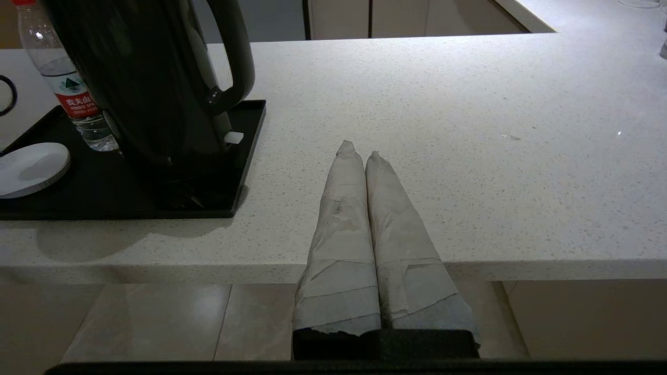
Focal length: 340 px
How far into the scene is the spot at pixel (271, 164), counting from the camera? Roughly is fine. Close to 18 inches.
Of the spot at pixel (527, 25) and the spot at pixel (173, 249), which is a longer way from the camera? The spot at pixel (527, 25) is further away.
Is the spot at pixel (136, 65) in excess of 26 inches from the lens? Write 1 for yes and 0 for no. 0
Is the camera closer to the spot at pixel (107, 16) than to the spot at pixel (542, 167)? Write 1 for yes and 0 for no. 1
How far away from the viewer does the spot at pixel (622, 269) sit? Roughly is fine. That's 13 inches.
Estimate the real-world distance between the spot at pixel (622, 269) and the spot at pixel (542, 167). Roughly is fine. Roughly 6 inches.
